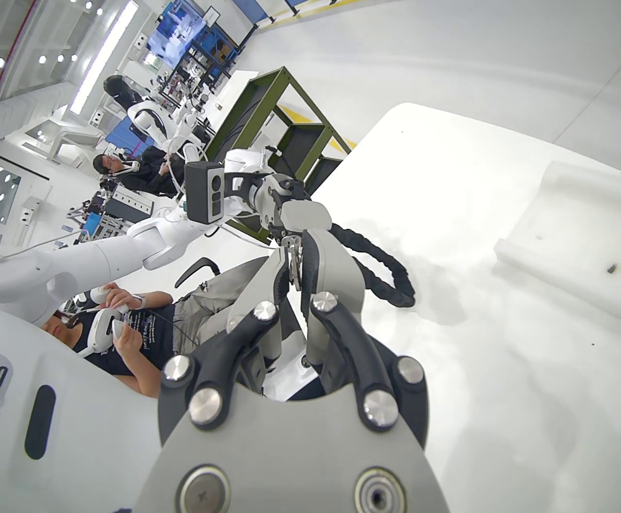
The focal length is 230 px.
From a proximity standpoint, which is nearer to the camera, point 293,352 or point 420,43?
point 293,352

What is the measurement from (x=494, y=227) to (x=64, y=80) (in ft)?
24.79

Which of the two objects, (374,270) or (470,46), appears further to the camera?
(470,46)

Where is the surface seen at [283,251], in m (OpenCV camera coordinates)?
(-0.009, 0.001, 0.121)

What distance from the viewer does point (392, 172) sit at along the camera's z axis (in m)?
0.56

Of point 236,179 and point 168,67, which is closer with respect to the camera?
point 236,179

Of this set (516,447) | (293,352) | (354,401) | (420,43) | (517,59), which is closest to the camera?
(354,401)

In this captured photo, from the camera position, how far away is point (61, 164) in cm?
461.5

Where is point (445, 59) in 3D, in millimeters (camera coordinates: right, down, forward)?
(954, -1236, 1385)

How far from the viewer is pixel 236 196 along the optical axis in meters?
0.36

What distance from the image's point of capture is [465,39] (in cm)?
133.0

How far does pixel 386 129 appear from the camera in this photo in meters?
0.63

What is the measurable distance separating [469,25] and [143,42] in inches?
242.07

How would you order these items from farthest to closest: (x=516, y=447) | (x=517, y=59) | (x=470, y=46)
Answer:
(x=470, y=46) → (x=517, y=59) → (x=516, y=447)

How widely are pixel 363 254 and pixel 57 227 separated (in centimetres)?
635.5

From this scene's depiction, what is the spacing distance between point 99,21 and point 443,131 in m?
7.23

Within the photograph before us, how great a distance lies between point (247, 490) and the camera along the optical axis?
4.5 cm

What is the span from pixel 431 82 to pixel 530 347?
67.81 inches

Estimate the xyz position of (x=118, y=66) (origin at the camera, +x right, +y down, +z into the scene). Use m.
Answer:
(-3.810, -3.874, 4.562)

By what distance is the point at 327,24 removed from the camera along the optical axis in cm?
291.8

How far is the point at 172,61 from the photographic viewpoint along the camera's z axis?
4.76 m

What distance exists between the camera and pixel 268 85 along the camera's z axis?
1041 mm

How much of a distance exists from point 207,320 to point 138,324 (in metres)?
0.27
